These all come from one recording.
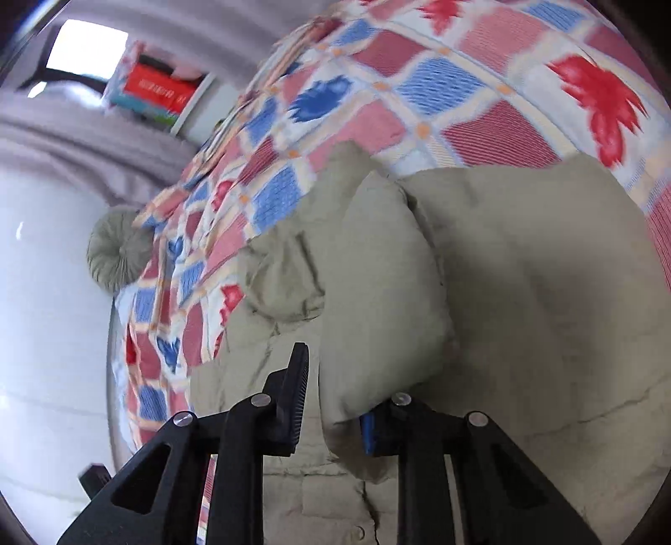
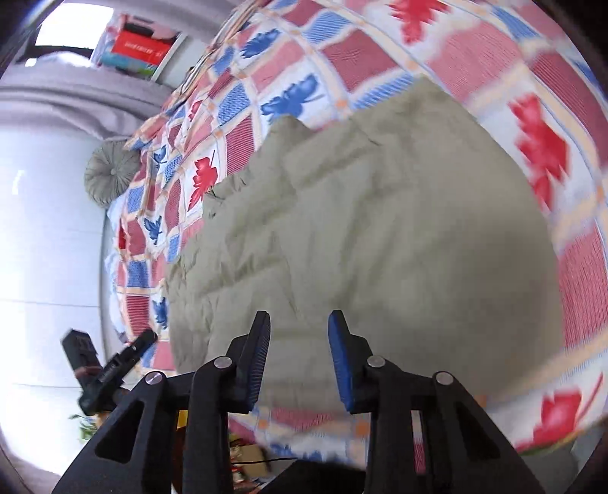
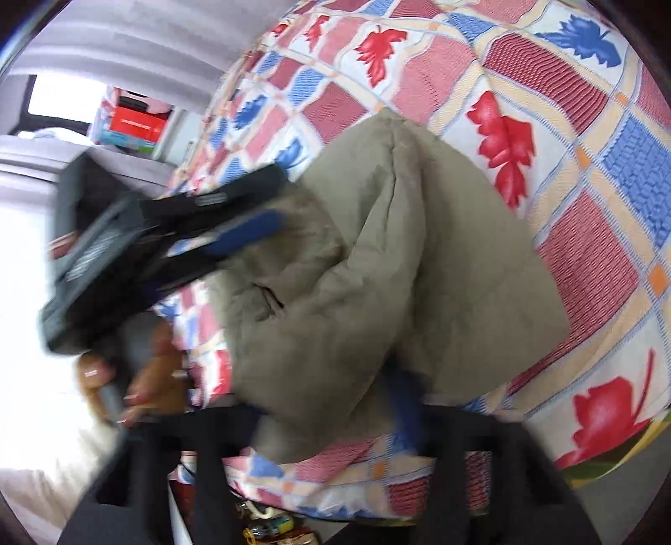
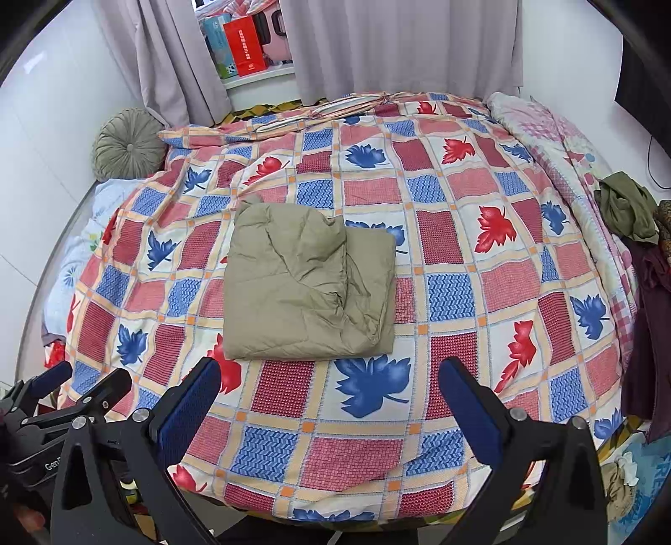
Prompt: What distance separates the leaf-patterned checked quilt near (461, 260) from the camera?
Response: 503 millimeters.

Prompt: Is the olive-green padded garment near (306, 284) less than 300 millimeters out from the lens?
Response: No.

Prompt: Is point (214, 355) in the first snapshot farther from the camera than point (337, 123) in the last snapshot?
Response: No.

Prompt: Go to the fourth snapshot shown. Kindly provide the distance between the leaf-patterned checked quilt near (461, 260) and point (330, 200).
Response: 349 millimeters.

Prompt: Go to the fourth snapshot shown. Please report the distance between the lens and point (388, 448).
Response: 340 millimeters.

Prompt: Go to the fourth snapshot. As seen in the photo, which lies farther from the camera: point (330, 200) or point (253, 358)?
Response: Point (330, 200).

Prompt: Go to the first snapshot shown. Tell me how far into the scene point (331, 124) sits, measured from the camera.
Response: 321 millimeters.

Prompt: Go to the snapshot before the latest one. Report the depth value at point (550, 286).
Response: 118 millimeters.

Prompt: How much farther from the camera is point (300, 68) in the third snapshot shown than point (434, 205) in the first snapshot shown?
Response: 257 millimeters.

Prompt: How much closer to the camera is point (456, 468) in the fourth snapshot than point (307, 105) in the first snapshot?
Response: 51 millimeters.

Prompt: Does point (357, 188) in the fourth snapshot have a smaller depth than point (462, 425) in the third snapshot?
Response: No.

